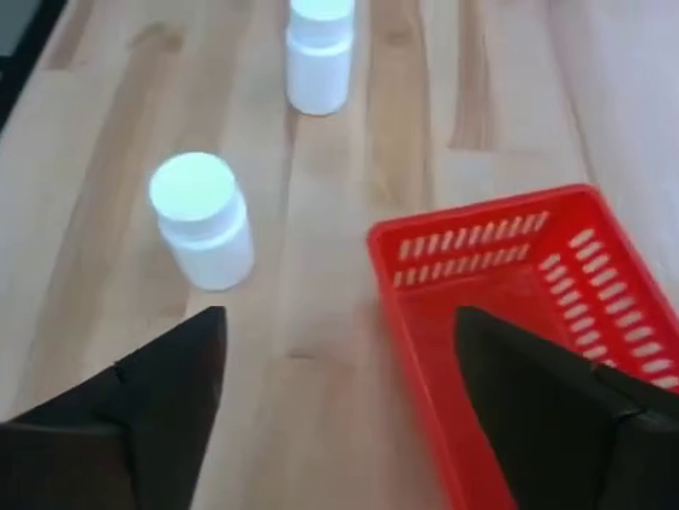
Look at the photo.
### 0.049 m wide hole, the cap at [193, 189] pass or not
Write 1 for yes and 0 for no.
1

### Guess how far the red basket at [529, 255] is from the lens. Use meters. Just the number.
0.246

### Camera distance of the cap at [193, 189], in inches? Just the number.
7.5

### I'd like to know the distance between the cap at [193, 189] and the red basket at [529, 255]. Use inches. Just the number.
7.0

